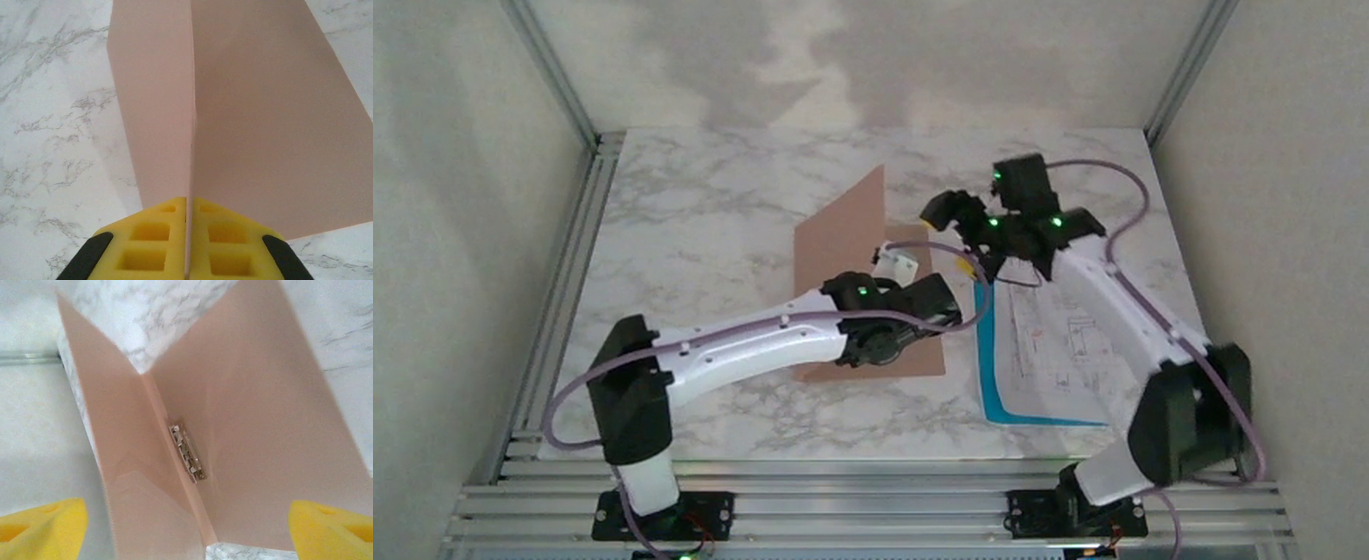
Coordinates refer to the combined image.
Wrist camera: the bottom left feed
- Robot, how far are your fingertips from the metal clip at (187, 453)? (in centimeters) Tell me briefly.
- Distance is 27.5cm.
